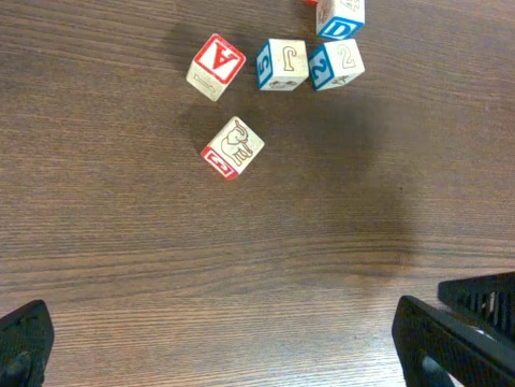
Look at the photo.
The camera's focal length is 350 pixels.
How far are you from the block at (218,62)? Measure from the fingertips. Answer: roughly 0.201 m
